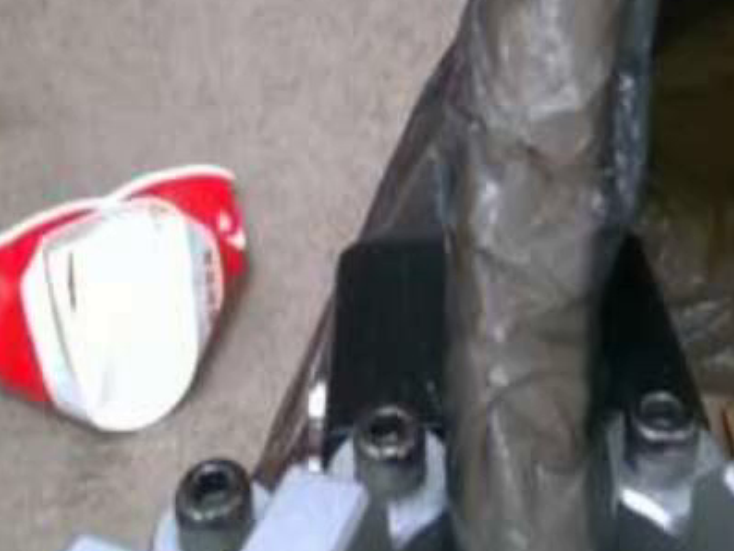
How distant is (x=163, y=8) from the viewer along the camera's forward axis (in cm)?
65.5

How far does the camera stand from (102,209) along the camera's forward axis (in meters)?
0.510

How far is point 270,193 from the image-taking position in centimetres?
57.4

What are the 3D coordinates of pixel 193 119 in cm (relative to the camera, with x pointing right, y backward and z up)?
(-11.2, -60.1, 7.7)

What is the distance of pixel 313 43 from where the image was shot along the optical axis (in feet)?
2.107

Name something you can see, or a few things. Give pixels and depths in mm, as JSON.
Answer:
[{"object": "crushed red-and-white cup", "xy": [100, 300], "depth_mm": 486}]

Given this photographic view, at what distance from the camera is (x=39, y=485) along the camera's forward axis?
478 millimetres

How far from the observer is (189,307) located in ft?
1.615

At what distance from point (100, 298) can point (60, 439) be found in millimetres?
59

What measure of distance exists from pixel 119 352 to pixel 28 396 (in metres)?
0.056

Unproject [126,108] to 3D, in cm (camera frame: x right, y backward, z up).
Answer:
(-15.5, -60.3, 8.3)

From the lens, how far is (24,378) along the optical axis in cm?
48.9

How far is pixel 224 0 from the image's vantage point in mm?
663

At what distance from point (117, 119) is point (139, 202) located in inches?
4.63
